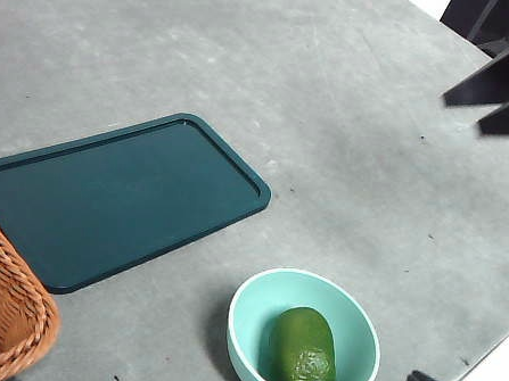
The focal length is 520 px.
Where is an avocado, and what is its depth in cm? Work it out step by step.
Pixel: (301, 338)
Edge pixels: (270, 357), (333, 352)
Span in pixels = sqrt((333 - 270)^2 + (357 - 352)^2) = 63 px
Physical span: about 4.7 cm
Depth = focal length * physical span / span in pixels = 520 * 4.7 / 63 = 38.8 cm
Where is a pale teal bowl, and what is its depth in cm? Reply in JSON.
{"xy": [270, 292], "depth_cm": 43.4}
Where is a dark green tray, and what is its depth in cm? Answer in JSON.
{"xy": [88, 207], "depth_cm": 48.1}
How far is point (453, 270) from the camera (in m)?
0.552
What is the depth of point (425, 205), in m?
0.612
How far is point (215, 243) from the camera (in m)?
0.495
